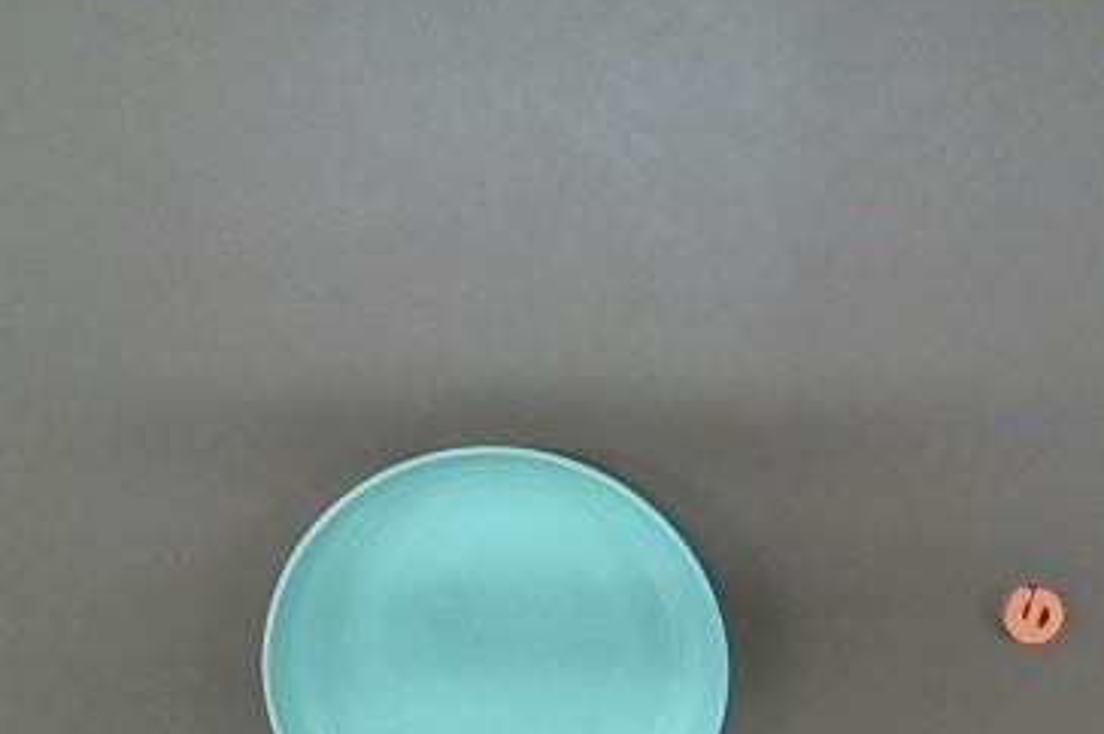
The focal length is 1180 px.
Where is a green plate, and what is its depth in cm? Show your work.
Location: (492, 656)
Edges: (265, 667), (726, 667)
Size in the image = 726 − 265 = 461 px
Real size ≈ 19.6 cm
Distance from the camera = focal length × real size / size in the image = 1180 × 19.6 / 461 = 50.2 cm
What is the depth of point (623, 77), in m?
0.484
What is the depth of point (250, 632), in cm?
52.2
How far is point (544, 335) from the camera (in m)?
0.501
